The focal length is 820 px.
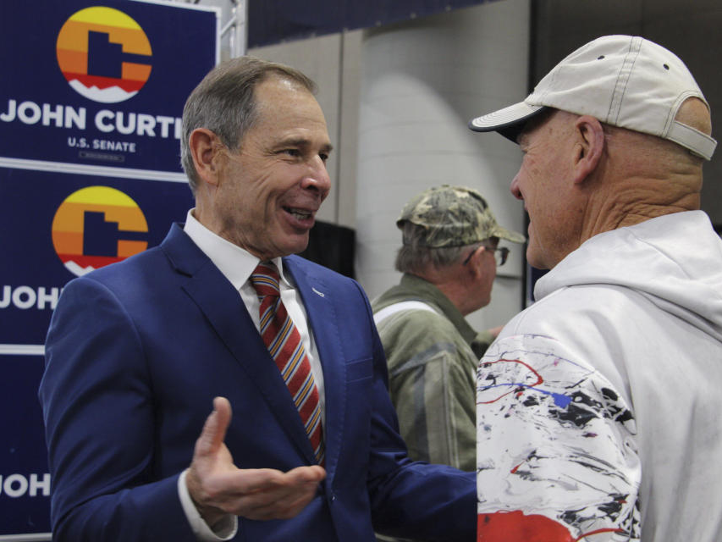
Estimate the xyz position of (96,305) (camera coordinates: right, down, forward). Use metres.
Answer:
(-0.48, 0.06, 1.49)

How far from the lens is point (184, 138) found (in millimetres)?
1807

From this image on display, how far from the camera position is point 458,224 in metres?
3.03

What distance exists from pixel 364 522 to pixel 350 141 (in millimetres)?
7260

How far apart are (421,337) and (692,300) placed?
4.80 ft

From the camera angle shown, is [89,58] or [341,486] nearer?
[341,486]

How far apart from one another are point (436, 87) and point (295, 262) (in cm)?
515

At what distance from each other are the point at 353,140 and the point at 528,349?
7.72m

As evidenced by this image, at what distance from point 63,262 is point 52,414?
4.88 feet

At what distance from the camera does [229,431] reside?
4.98 ft

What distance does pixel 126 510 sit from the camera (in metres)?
1.35

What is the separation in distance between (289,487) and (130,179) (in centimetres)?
198

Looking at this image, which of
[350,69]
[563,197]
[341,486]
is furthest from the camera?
[350,69]

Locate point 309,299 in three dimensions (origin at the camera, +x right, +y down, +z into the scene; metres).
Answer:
(-0.11, 0.06, 1.78)

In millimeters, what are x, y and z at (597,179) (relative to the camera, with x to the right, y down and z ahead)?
(367, -142, 1276)

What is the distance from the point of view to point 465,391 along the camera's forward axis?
2.50 metres

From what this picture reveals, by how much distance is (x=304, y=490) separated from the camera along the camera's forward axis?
125 cm

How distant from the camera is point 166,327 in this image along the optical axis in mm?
1530

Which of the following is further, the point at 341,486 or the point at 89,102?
the point at 89,102

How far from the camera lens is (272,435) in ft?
5.07

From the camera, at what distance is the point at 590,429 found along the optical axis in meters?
1.03

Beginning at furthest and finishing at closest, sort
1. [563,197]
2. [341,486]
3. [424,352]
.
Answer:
1. [424,352]
2. [341,486]
3. [563,197]
